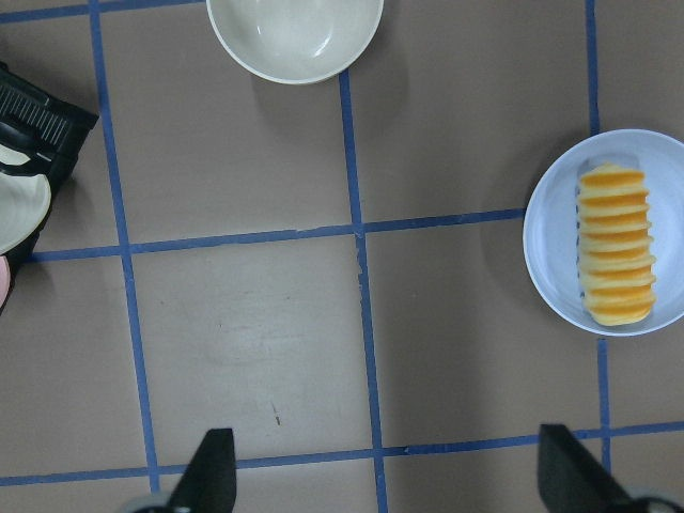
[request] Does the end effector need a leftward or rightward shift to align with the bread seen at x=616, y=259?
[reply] Right for the bread seen at x=616, y=259.
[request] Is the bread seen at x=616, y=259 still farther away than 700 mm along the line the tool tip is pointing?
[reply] No
